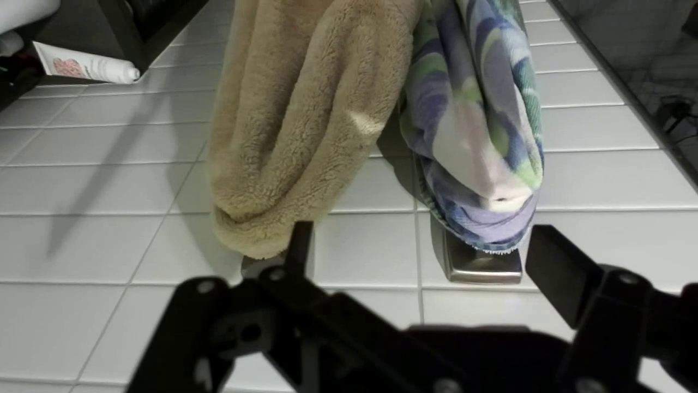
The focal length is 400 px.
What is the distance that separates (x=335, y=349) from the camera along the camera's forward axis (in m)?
0.086

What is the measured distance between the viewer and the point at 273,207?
0.249m

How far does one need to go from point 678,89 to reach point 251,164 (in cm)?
190.2

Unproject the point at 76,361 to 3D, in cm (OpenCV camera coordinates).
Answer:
(-19.1, 11.5, 28.0)

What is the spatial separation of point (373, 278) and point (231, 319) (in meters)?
0.201

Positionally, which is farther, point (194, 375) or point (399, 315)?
point (399, 315)

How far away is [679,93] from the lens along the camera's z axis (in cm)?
155.7

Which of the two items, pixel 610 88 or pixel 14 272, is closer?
pixel 14 272

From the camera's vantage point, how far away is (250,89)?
0.277m

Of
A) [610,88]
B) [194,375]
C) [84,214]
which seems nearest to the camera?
[194,375]

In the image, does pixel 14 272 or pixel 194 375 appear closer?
pixel 194 375

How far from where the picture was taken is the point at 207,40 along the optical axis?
24.77 inches

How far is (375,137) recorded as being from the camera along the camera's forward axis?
0.915ft

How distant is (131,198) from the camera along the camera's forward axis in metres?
0.389

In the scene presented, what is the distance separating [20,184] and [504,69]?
482mm

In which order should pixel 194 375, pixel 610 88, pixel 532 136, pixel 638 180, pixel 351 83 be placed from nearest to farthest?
pixel 194 375
pixel 532 136
pixel 351 83
pixel 638 180
pixel 610 88

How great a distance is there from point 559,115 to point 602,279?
13.62 inches

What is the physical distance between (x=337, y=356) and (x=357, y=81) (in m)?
0.222

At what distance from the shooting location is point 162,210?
0.374 m

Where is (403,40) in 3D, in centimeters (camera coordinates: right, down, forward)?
(3.9, -11.4, 29.3)

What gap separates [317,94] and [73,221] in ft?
0.908

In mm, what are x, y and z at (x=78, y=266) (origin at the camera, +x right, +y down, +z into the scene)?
(-229, 59, 338)

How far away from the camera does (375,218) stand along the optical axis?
0.341 meters
